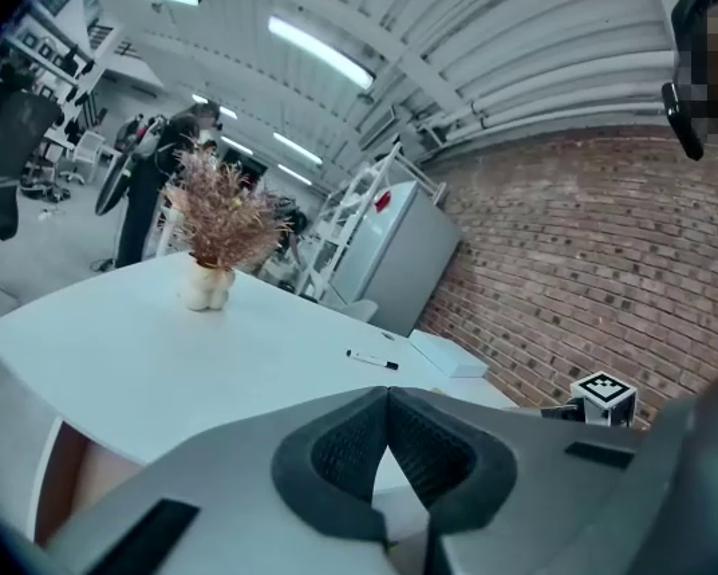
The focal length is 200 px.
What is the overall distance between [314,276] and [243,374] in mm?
1937

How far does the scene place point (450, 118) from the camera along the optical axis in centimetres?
141.4

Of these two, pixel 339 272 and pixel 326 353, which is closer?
pixel 326 353

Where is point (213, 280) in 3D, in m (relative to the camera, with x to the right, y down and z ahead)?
(-0.254, -0.011, 0.322)

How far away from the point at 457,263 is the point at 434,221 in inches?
14.89

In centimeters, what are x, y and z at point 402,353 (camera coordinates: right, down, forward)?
(14.5, 22.4, 65.9)

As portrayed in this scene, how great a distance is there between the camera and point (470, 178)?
5.100 ft

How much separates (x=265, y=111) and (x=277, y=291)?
191.39 inches

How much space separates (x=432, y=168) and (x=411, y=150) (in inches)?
14.06

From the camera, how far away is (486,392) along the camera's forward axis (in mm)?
628

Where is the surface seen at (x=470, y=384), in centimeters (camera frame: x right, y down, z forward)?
(40.4, 36.1, 63.8)

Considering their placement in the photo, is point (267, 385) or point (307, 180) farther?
point (307, 180)

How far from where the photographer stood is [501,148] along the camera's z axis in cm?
132.5

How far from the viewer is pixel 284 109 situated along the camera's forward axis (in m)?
3.057

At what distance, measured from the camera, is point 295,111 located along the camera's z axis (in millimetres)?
3037

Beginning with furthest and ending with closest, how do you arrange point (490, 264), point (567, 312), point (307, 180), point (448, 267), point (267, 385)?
1. point (307, 180)
2. point (448, 267)
3. point (490, 264)
4. point (567, 312)
5. point (267, 385)

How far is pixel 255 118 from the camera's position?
11.741ft

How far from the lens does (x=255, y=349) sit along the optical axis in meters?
0.320

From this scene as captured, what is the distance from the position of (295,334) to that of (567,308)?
44.16 inches

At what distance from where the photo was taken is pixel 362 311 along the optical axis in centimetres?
99.2

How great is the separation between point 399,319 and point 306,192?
15.454 feet

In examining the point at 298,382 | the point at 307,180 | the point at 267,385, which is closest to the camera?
the point at 267,385

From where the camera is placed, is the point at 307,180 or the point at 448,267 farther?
the point at 307,180
